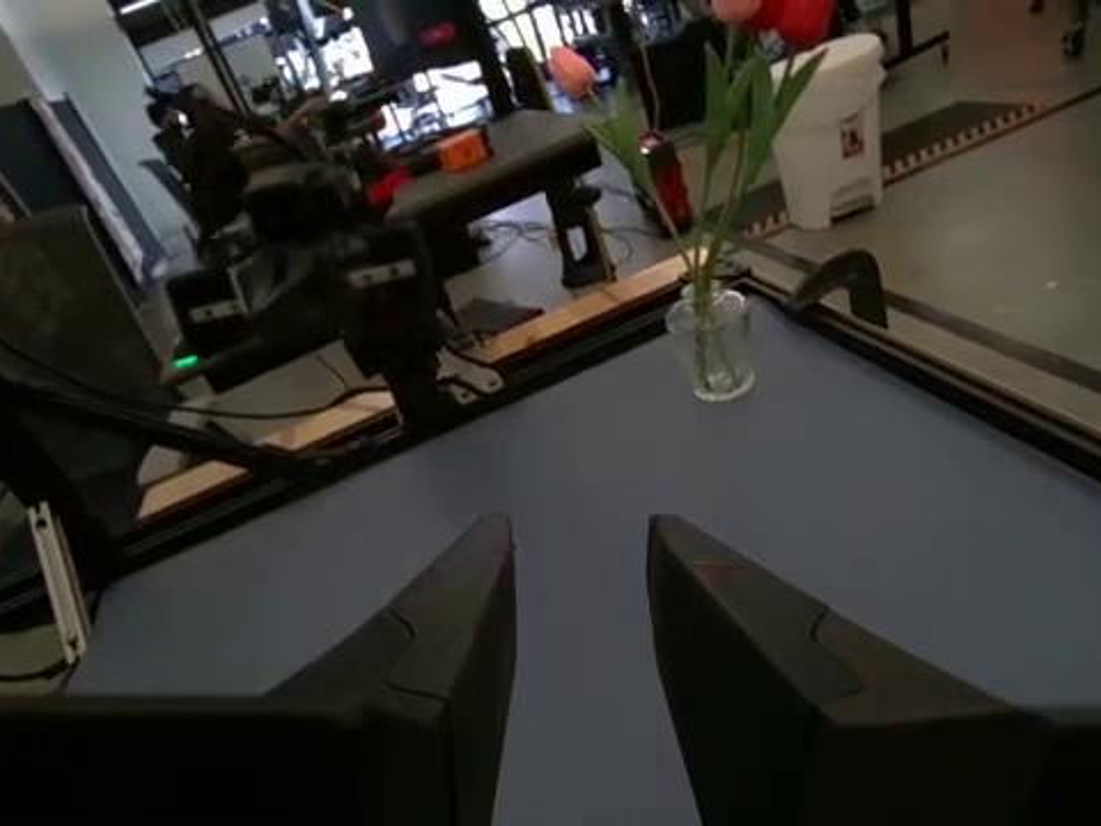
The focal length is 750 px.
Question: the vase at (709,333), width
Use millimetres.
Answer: about 60 millimetres

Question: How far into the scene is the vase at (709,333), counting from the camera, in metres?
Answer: about 0.628 metres

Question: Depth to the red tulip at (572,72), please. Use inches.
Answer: about 25.1 inches

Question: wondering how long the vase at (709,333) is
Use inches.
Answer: about 3.3 inches

